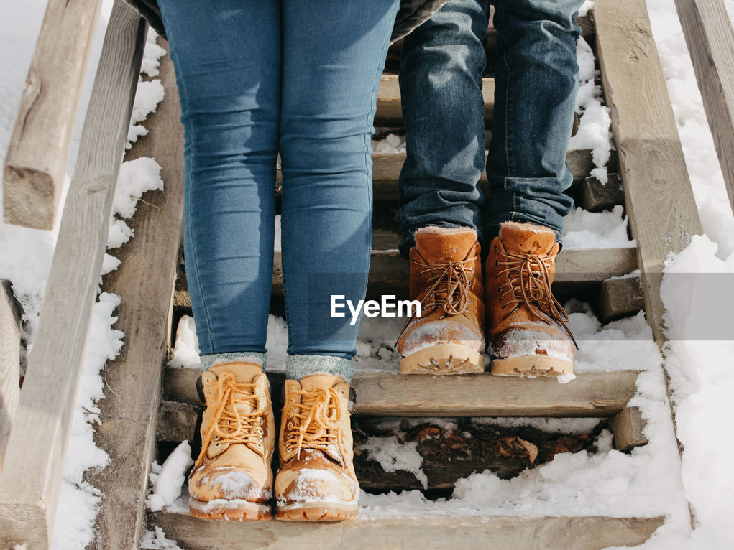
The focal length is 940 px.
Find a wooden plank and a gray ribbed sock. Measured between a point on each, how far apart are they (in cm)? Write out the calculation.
Wooden plank: pixel (410, 538), depth ≈ 136.2 cm
Gray ribbed sock: pixel (318, 366), depth ≈ 132.4 cm
Difference across the image ≈ 28.2 cm
Depth difference = 136.2 - 132.4 = 3.8 cm
Distance = sqrt(difference across the image^2 + depth difference^2) = sqrt(28.2^2 + 3.8^2) = 28.5 cm
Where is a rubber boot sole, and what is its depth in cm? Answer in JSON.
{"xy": [443, 360], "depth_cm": 136.3}
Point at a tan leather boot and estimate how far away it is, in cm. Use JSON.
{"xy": [234, 446], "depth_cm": 128.3}
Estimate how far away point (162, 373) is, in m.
1.441
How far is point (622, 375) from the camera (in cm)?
146.5
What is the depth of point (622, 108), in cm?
176.7
